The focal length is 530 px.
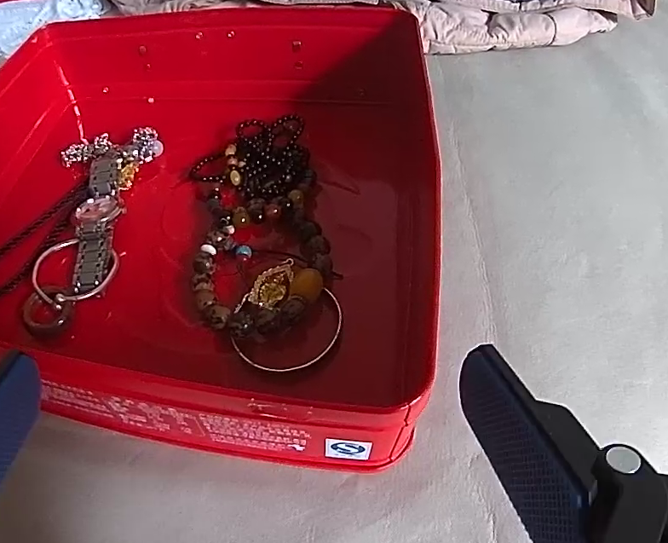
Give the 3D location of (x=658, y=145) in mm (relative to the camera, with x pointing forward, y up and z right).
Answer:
(298, 75, 223)

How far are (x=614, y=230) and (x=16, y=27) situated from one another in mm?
518

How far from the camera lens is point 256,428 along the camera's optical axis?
0.525 ft

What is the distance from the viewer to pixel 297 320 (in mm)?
223

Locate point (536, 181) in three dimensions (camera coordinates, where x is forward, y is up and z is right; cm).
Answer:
(27.9, 4.7, 11.6)

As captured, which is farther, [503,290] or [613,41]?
[613,41]

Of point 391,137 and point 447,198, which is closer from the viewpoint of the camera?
point 447,198

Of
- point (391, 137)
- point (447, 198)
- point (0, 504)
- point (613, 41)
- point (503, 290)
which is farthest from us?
point (613, 41)

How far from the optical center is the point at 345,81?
31.1 cm

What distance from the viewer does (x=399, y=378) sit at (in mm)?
212

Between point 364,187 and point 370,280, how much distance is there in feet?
0.20

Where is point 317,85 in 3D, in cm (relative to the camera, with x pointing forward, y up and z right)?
(31.6, 11.7, -0.9)

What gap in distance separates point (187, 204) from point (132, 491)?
15.5 centimetres

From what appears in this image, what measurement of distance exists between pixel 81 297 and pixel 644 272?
284mm

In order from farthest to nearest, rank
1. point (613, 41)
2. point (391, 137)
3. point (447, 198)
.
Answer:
point (613, 41), point (391, 137), point (447, 198)

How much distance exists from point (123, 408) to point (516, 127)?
27.1cm

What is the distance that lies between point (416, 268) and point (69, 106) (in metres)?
0.27

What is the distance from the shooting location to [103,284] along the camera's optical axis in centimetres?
23.3

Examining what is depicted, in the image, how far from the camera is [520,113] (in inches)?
12.39

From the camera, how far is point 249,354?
0.718 ft

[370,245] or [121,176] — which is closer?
[370,245]

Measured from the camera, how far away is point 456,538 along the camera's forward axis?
17.5cm

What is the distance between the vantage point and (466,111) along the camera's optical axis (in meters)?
0.32
